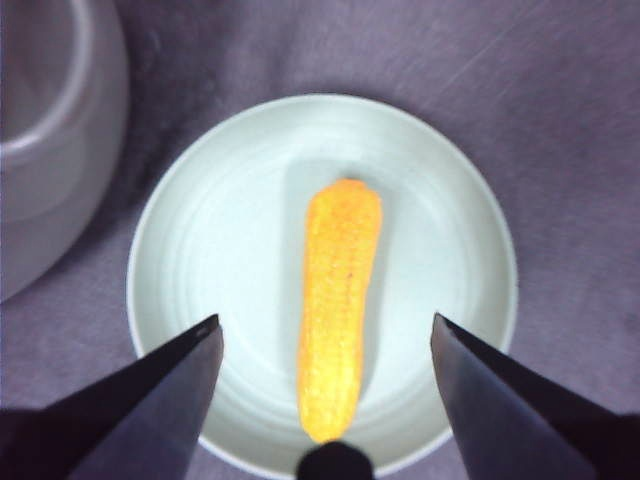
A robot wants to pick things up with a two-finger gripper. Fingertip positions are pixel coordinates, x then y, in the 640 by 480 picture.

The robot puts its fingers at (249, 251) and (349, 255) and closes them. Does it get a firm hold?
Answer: No

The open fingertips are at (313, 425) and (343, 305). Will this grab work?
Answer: No

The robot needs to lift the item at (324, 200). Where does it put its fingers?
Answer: [[282, 302], [382, 308]]

